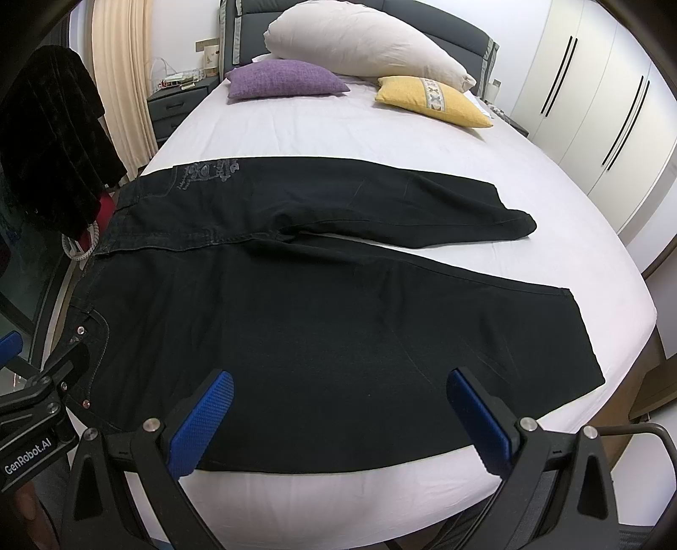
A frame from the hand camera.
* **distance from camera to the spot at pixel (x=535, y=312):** 266 mm
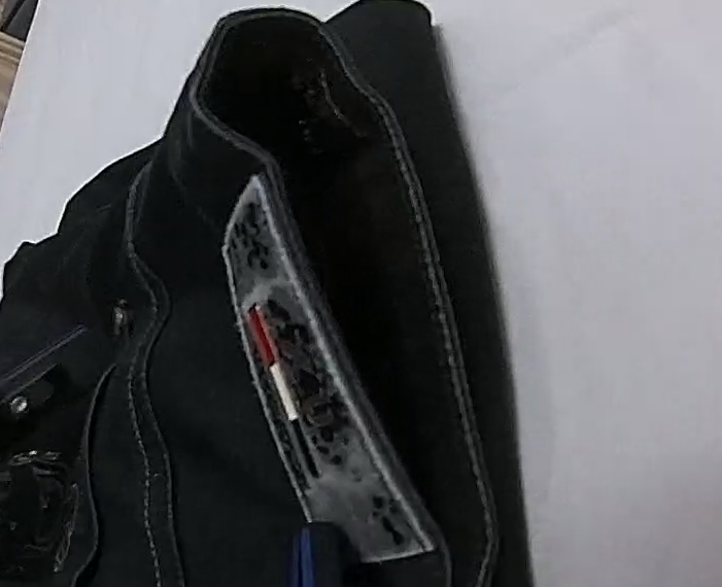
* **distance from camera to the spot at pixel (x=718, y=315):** 97 mm
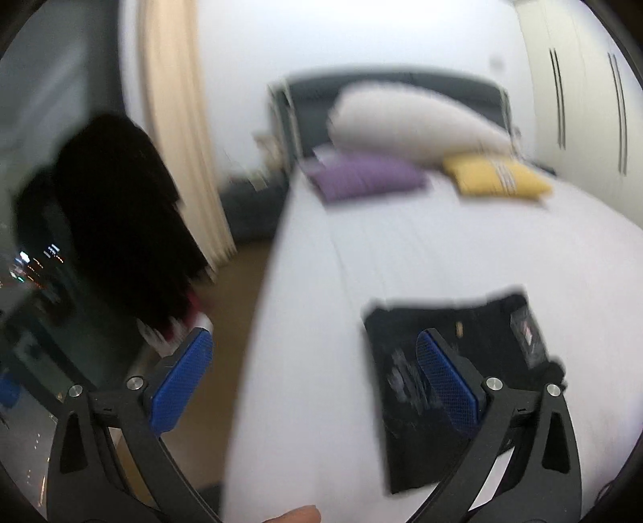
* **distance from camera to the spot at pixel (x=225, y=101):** 1641 mm
